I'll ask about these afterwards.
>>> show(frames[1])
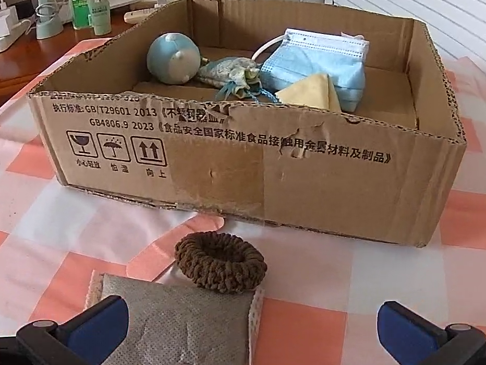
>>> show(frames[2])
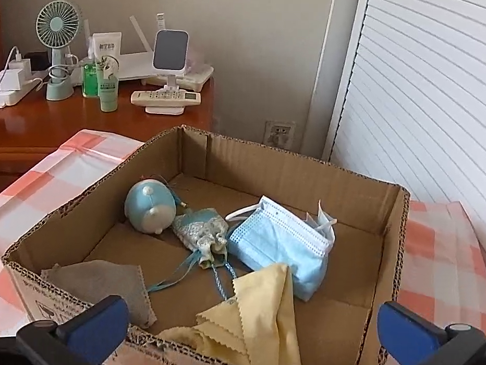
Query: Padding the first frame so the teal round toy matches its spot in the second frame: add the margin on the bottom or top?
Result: Top.
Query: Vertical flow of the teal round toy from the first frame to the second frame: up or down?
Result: Down.
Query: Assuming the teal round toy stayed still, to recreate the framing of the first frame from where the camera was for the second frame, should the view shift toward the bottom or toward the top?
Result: Toward the bottom.
